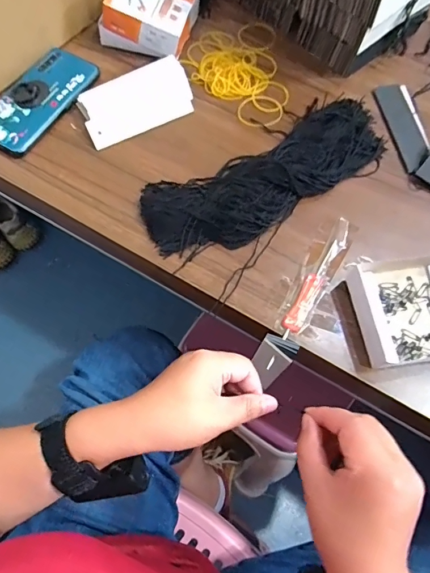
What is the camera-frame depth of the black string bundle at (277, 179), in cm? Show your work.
Opposite edges: (148, 236), (374, 129)
True span across the line of sight ≈ 26.7 cm
Apparent span = √((374 − 148)² + (236 − 129)²) = 250 px
Focal length ≈ 400 px
Depth = focal length × true span / apparent span = 400 × 26.7 / 250 = 42.7 cm
